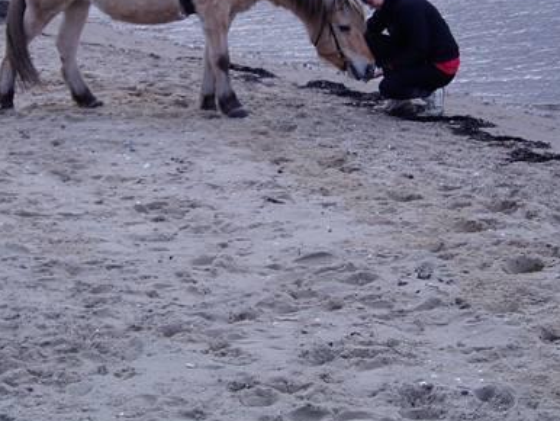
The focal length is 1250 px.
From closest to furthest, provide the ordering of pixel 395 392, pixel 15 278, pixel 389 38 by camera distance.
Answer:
pixel 395 392
pixel 15 278
pixel 389 38

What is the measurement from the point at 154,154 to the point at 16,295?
2.78 meters

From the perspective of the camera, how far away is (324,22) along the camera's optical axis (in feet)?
32.0

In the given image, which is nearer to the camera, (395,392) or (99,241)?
(395,392)

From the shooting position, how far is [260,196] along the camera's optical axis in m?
7.70

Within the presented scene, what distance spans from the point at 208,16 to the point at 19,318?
4379mm

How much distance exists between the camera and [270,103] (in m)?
10.8

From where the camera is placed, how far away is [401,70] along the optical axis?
10.2m

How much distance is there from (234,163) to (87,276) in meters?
2.34

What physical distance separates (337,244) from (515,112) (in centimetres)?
588

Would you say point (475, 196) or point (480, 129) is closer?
point (475, 196)

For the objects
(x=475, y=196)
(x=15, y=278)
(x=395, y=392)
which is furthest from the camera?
(x=475, y=196)

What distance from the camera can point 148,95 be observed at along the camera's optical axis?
36.0 feet

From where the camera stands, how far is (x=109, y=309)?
5921mm

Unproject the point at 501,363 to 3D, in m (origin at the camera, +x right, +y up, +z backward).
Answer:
(0.92, -0.64, -5.27)

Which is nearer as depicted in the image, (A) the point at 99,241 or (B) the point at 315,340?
(B) the point at 315,340

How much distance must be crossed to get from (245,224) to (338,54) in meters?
3.11

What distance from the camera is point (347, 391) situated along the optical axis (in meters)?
5.06

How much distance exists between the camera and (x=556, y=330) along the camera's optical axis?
556 cm

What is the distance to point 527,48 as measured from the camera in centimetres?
1527

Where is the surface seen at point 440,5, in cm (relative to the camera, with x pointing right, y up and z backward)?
(238, 305, -1851)

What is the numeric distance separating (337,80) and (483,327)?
7.80 metres

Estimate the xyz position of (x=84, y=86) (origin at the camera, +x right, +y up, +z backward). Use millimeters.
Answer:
(-1611, 1024, -10334)
